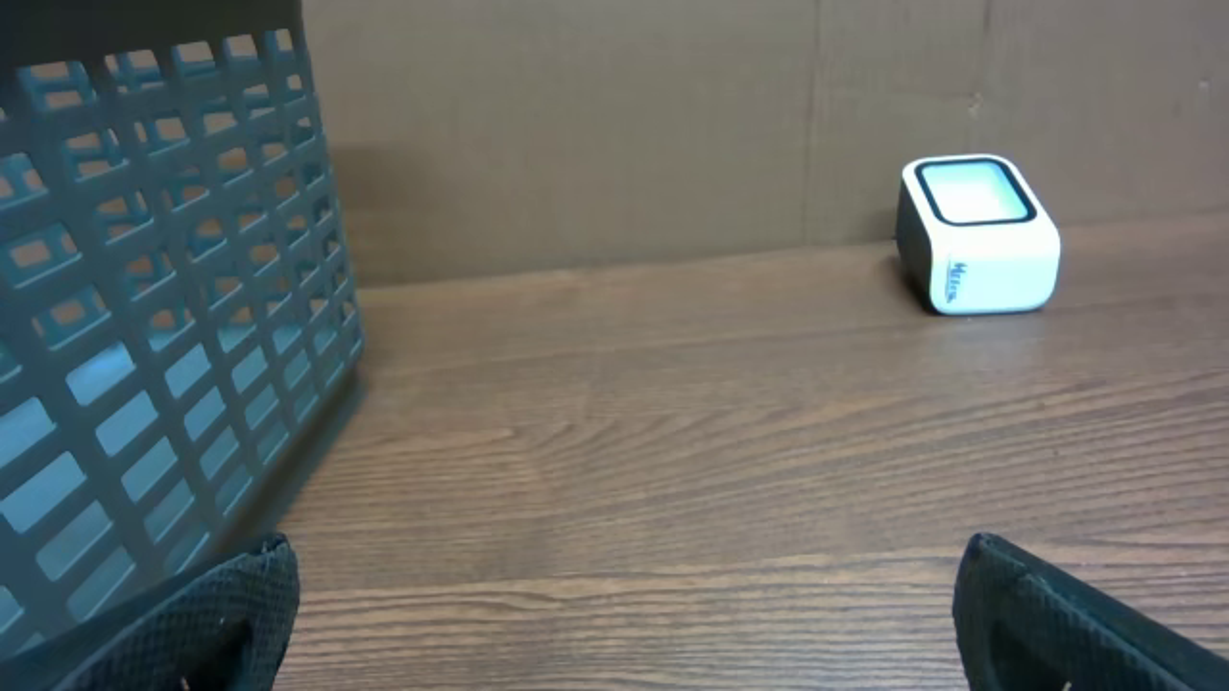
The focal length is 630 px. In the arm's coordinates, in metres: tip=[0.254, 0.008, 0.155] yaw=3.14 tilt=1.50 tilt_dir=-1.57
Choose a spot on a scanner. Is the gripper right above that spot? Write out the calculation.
Scanner: pixel (978, 235)
Going straight down, the gripper lands: below the image
Error right in the image ≈ 0.252 m
Error up in the image ≈ 0.360 m
Image right, in the arm's axes = (cos(yaw), sin(yaw)) = (cos(3.14), sin(3.14)) = (-1.000, 0.002)
Image up, in the arm's axes = (-sin(yaw), cos(yaw)) = (-0.002, -1.000)
Move = error right · image right + error up · image up = 0.252 · (-1.000, 0.002) + 0.360 · (-0.002, -1.000) = (-0.253, -0.359) m
Goal = tip + move = (0.254, 0.008) + (-0.253, -0.359) = (0.001, -0.351) m
Distance to move = √((-0.253)² + (-0.359)²) = 0.439 m
Lined up (within 0.02 m)? 0.439 ≥ 0.02, so no
